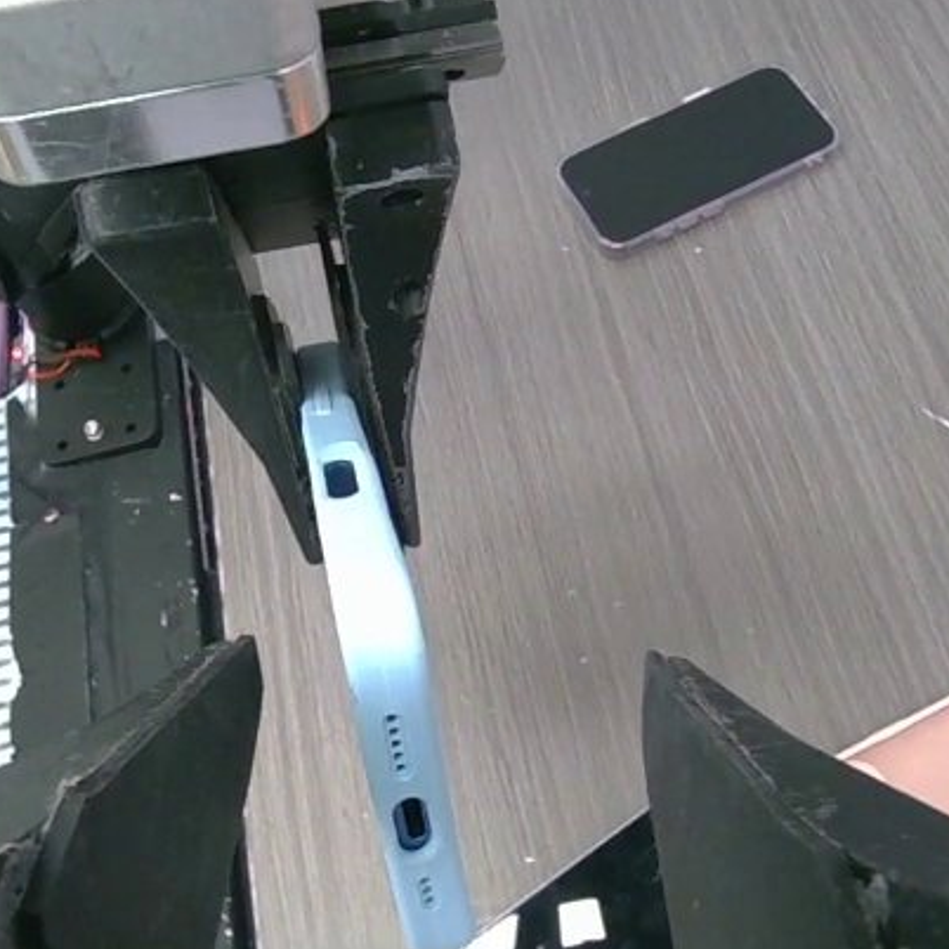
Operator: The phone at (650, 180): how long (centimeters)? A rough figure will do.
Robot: Roughly 15 centimeters.
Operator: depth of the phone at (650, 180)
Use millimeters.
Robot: The depth is 573 millimeters.
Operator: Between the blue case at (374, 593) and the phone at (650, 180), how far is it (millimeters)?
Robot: Around 488 millimeters.
